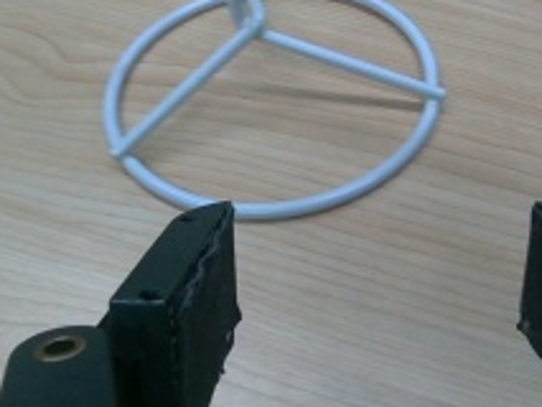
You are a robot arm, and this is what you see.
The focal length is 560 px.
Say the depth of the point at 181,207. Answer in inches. approximately 7.8in
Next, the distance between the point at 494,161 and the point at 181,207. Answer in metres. approximately 0.113m
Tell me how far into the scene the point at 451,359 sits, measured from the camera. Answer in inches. approximately 6.0in
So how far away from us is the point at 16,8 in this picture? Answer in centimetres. approximately 28.8cm
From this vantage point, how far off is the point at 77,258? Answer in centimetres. approximately 19.2cm
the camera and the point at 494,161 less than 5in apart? no
